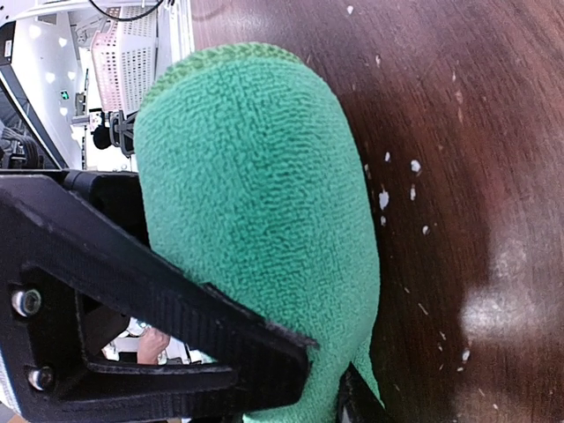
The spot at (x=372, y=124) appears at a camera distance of 8.2 cm.
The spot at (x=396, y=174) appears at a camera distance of 7.7 cm.
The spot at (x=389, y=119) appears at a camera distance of 7.6 cm.
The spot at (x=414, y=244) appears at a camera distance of 7.4 cm.
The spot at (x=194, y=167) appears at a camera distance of 5.9 cm.
